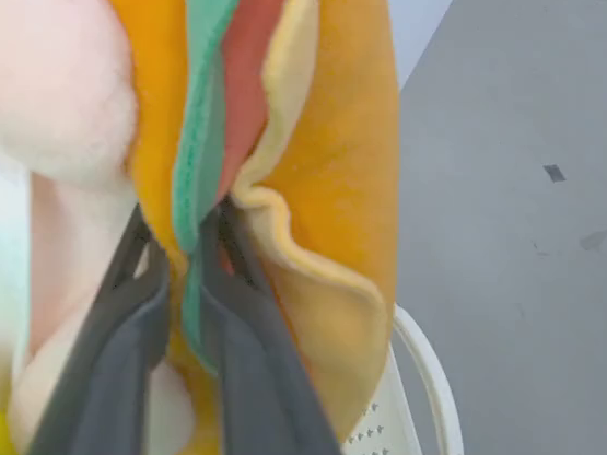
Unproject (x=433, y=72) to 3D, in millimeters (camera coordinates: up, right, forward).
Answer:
(187, 154, 668)

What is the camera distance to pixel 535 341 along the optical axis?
52.8 cm

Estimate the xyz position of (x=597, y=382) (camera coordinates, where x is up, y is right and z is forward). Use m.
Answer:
(-0.132, 0.249, 0.522)

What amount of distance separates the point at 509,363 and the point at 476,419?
0.201ft

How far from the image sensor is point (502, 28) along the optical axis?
0.732 meters

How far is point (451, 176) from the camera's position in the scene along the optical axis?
1.968ft

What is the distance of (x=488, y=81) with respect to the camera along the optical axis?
0.682 meters

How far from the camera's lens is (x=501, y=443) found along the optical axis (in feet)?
1.570

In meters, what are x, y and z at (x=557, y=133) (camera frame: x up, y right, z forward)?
(0.109, 0.286, 0.663)

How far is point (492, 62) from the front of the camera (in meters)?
0.699

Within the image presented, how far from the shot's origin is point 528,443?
19.05 inches

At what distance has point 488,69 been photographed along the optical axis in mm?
691

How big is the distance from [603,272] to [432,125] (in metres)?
0.219

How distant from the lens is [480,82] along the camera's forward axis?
26.67 inches
